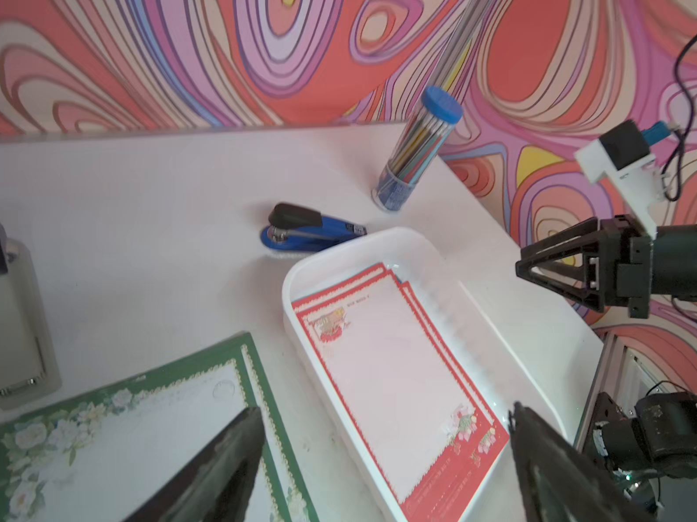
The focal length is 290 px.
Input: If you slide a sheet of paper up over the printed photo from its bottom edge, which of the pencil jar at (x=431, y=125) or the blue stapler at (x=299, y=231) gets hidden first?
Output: the blue stapler
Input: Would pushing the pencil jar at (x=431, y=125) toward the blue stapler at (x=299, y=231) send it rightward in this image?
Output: no
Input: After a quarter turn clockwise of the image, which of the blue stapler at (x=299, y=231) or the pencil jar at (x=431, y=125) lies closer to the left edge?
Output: the blue stapler
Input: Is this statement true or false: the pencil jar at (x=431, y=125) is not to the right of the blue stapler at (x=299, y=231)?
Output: false
